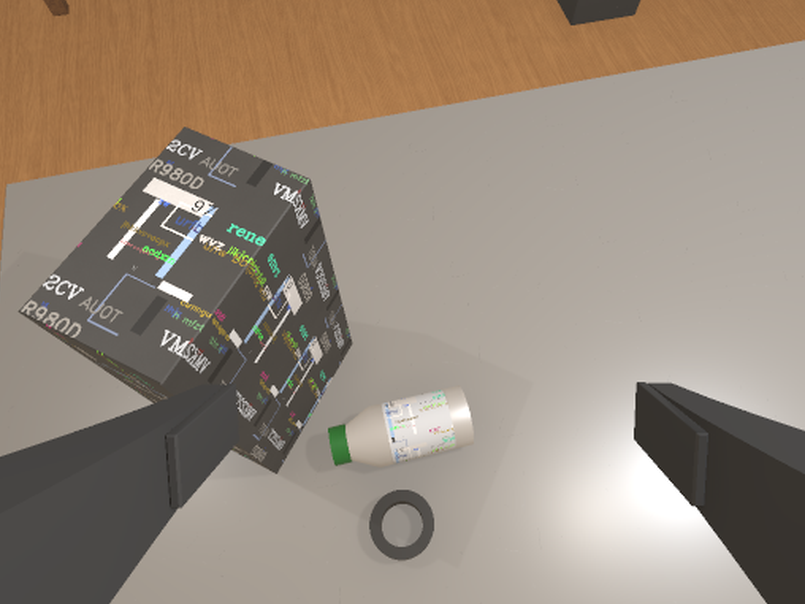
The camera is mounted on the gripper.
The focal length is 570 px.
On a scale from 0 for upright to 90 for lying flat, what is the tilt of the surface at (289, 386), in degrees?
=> 0
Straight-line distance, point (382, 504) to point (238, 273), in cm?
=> 24.2
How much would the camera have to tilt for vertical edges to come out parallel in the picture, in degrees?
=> 64
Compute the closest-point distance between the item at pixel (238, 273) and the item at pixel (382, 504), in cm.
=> 8.4
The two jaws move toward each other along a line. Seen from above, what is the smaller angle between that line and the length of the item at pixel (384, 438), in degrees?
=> 14
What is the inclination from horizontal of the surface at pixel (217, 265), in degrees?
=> 0
